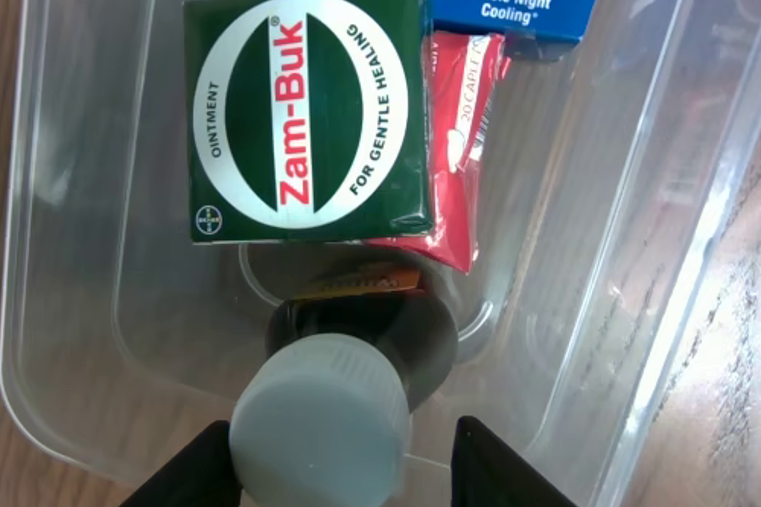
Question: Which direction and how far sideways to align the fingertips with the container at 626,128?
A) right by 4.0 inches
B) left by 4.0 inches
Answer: A

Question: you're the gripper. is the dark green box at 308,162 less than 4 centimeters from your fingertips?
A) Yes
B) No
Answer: B

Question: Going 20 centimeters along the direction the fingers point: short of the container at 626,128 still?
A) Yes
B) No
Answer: B

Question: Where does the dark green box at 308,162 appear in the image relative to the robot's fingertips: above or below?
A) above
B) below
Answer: A

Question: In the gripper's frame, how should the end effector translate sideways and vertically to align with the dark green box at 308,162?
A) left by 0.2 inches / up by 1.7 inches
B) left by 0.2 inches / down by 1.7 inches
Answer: A

